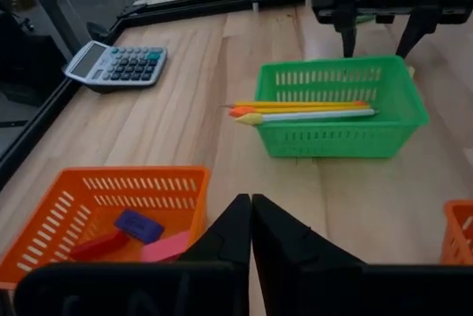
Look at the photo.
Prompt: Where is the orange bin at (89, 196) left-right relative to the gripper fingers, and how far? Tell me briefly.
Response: It comes to 15.3 cm left.

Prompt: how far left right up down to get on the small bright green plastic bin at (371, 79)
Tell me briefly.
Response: The offset is 15.3 cm right and 3.2 cm up.

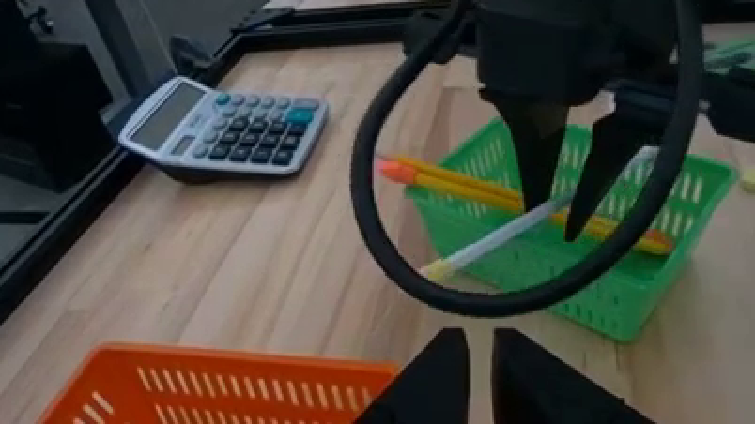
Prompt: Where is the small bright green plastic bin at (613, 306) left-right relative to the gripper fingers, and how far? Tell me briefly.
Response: It comes to 7.9 cm right.

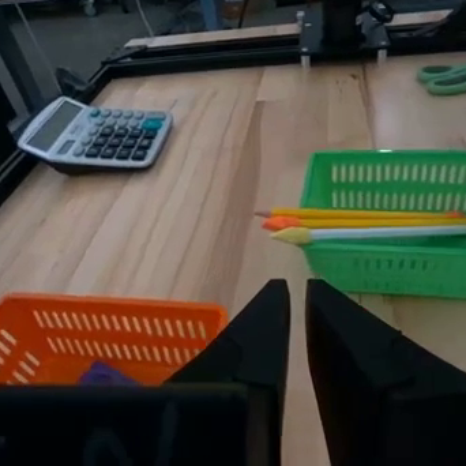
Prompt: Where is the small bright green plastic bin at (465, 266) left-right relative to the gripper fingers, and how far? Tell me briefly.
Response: It comes to 11.2 cm right.

